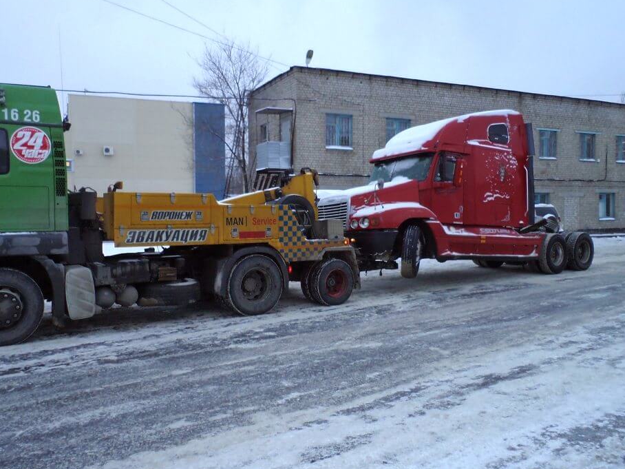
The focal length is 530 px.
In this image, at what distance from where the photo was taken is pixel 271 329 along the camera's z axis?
719cm

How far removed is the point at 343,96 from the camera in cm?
2299

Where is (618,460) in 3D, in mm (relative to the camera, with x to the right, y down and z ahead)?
(1971, 1453, 3436)

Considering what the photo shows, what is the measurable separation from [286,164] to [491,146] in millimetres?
12283

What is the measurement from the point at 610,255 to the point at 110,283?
15802 mm

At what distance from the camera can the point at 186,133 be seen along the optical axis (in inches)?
1206

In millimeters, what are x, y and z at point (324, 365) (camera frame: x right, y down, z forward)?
(126, 1356, 5555)

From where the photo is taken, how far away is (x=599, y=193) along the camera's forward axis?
30382mm

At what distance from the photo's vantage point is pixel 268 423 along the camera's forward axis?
13.5ft

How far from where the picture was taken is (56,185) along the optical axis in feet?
21.6

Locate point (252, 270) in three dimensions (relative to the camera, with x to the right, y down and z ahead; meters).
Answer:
(-0.91, 0.54, 8.07)

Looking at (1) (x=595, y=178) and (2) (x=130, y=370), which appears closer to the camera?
(2) (x=130, y=370)

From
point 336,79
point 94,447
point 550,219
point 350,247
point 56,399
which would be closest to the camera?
point 94,447

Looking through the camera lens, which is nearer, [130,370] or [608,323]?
[130,370]

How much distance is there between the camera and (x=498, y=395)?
181 inches

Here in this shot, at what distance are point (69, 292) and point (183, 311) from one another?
2.17m

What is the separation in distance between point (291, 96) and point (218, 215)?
51.8ft

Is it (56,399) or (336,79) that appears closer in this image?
(56,399)

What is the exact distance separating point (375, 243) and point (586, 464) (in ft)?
21.1

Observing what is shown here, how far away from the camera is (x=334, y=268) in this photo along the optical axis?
893 cm

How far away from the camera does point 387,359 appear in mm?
5713

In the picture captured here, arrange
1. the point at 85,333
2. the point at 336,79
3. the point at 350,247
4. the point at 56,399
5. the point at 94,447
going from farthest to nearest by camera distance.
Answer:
the point at 336,79 > the point at 350,247 > the point at 85,333 > the point at 56,399 > the point at 94,447

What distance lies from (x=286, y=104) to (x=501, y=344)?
59.6 feet
